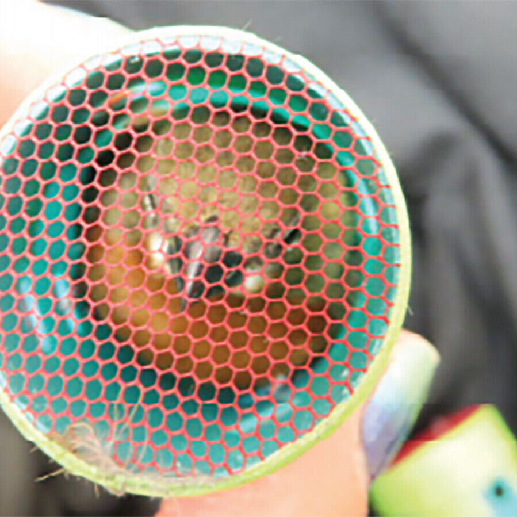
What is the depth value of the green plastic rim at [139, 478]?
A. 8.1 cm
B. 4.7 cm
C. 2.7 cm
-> A
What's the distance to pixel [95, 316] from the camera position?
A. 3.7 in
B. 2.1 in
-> A
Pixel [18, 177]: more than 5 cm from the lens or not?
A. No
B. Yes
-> B
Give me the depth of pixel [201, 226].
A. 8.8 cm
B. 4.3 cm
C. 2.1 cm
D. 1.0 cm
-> A
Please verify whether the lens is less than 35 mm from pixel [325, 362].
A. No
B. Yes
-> A
